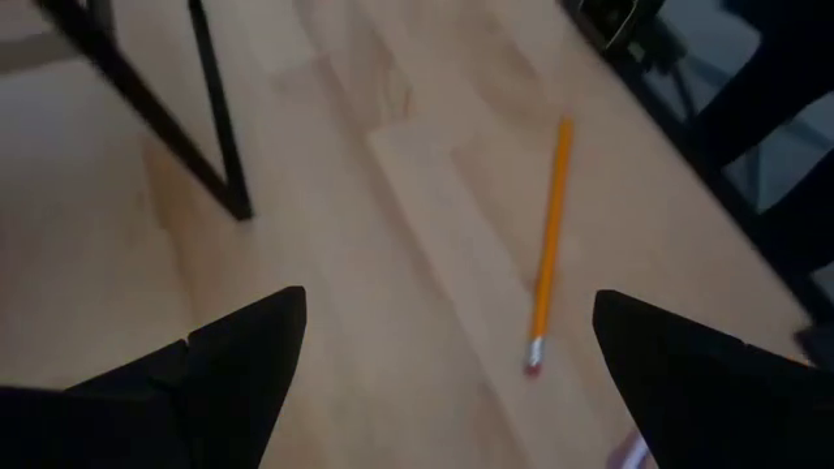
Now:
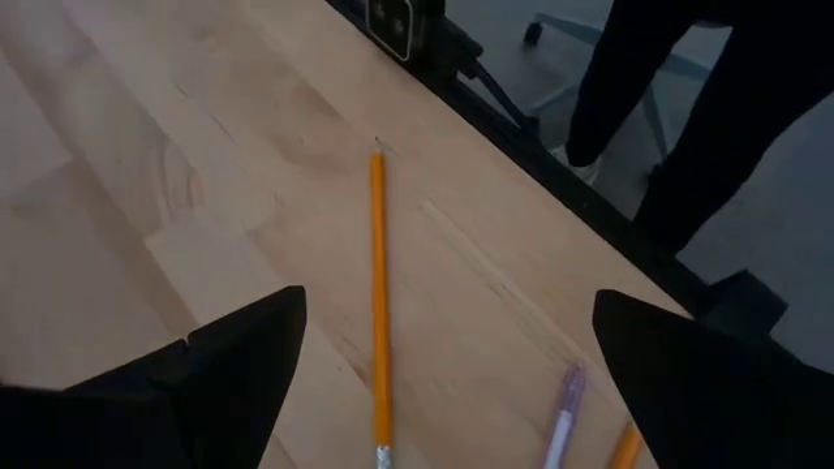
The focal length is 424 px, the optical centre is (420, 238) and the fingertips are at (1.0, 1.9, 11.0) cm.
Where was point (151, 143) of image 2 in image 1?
[380, 59]
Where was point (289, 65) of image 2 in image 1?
[500, 26]
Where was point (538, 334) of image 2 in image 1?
[676, 296]
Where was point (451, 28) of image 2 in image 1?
[661, 29]
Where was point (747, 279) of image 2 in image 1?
out of view
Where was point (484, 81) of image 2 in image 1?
[674, 80]
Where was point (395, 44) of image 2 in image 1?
[603, 30]
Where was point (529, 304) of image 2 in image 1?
[672, 271]
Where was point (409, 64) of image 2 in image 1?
[607, 50]
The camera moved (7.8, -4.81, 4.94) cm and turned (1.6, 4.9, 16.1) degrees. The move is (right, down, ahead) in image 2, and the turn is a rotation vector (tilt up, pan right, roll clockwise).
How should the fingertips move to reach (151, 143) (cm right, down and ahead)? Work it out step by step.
Same point in image 1: (380, 59)
Lens distortion: small
Corrected for the turn = (380, 59) rotated by (-1.6, -4.9, -16.1) degrees = (297, 93)
Shift in x = 297 − 151 = 146 px
Pixels from centre = 297 − 420 = -123 px
Depth = (focal length × move right − pixels from centre × move ahead) / shift = (424 × 7.8 − (-123) × 4.94) / 146 = (3307.2 − (-607.62)) / 146 = 3914.82 / 146 = 26.8 cm
Right of the camera ≈ -17.2 cm
Down from the camera ≈ -6.1 cm
From the fingertips = (right, down, depth) − fingertips = (-17.2, -6.1, 26.8) − (1.0, 1.9, 11.0) = (-18.2, -8.0, 15.8) cm
Would closing now pinch that exact spot? no
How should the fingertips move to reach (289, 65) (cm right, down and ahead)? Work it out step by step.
Same point in image 1: (500, 26)
Lens distortion: small
Corrected for the turn = (500, 26) rotated by (-1.6, -4.9, -16.1) degrees = (404, 33)
Shift in x = 404 − 289 = 115 px
Pixels from centre = 404 − 420 = -16 px
Depth = (focal length × move right − pixels from centre × move ahead) / shift = (424 × 7.8 − (-16) × 4.94) / 115 = (3307.2 − (-79.04)) / 115 = 3386.24 / 115 = 29.4 cm
Right of the camera = (x − centre x) × depth / focal length = (289 − 420) × 29.4 / 424 = -9.1 cm
Down from the camera = (y − centre y) × depth / focal length = (65 − 238) × 29.4 / 424 = -12.0 cm
From the fingertips = (right, down, depth) − fingertips = (-9.1, -12.0, 29.4) − (1.0, 1.9, 11.0) = (-10.1, -13.9, 18.4) cm
Would closing now pinch that exact spot? no
